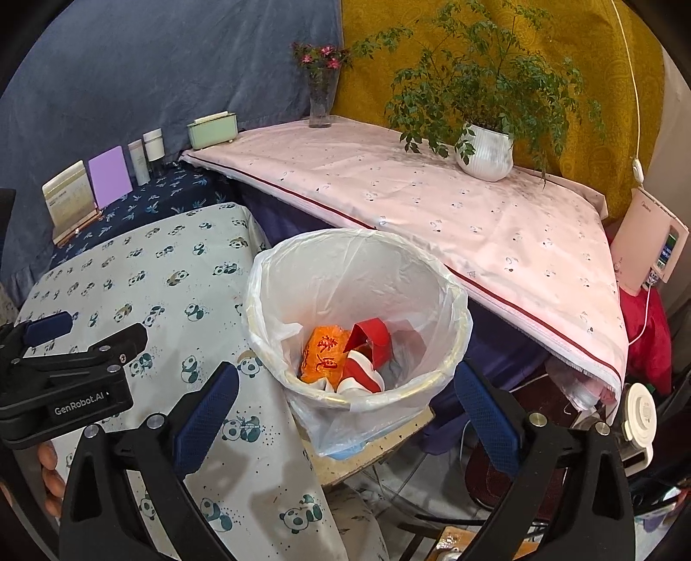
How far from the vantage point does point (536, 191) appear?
0.572 metres

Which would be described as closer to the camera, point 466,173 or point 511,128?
point 511,128

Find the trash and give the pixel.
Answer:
[346, 358]

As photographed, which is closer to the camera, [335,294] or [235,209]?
[335,294]

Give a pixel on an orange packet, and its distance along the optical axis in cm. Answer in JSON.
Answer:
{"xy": [324, 356], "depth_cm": 42.0}

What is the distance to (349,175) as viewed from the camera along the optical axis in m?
0.527

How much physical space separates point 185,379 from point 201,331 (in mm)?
62

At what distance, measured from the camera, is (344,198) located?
418 millimetres

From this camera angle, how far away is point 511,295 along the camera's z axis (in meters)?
0.279

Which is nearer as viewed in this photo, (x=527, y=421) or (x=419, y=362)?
(x=527, y=421)

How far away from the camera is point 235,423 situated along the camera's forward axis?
19.8 cm

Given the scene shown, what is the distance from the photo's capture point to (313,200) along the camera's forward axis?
44.2 cm

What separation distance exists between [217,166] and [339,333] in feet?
1.979

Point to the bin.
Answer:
(359,319)

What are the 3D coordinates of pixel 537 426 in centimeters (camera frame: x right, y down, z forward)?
(5.8, 4.1, 5.8)

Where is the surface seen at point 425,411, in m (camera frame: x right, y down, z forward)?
(0.145, 0.224, 0.446)

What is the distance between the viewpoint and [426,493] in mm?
693

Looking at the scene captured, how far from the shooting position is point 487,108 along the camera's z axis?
1.696 feet

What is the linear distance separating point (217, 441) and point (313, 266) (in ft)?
0.888

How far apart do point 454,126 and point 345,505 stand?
35.91 inches
